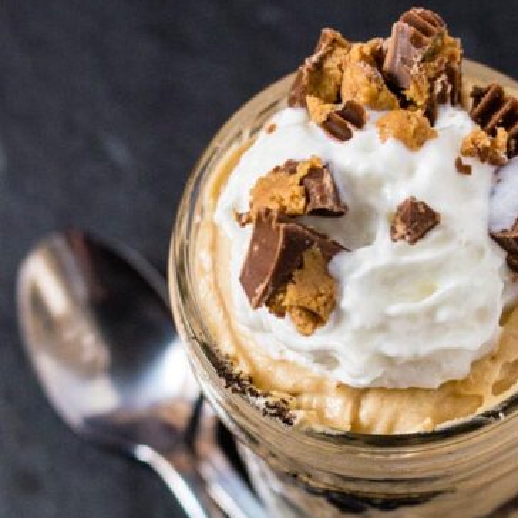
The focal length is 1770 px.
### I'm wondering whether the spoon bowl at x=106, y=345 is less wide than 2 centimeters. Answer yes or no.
No.

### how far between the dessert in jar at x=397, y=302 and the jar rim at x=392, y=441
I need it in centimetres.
Approx. 2.3 centimeters.

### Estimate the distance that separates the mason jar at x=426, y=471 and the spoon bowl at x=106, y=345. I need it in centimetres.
Approx. 12.0 centimeters.

